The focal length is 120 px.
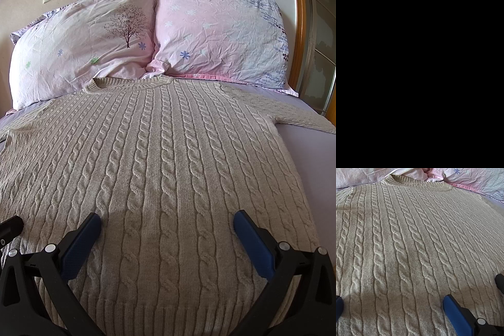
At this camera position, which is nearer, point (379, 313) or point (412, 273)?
point (379, 313)

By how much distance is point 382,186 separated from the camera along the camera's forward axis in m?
0.303

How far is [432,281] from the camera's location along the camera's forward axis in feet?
0.415

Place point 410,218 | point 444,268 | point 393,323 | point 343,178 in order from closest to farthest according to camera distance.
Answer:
point 393,323
point 444,268
point 410,218
point 343,178

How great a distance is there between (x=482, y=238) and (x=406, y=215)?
0.145 metres

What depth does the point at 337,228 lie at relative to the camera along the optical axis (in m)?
0.155

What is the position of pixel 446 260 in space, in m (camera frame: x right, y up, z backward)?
(0.034, -0.010, -0.151)

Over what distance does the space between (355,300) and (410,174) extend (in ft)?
1.328

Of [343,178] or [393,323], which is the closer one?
[393,323]

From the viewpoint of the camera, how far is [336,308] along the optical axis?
73 mm

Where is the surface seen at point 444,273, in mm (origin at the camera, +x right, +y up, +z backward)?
(29, -24, -136)

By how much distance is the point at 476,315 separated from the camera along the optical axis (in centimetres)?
10.8

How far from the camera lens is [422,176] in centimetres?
36.5

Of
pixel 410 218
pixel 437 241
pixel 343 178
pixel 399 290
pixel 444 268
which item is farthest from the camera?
pixel 343 178

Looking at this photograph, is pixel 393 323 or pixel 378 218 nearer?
pixel 393 323

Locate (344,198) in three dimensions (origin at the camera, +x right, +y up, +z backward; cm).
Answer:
(-17.4, 13.7, -22.9)

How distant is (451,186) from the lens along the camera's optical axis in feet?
1.212

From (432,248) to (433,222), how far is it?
0.063 m

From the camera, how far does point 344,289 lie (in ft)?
0.327

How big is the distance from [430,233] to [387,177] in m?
0.280

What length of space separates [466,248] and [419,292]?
10.1cm

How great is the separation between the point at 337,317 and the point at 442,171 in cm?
51.1

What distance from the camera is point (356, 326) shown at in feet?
0.261
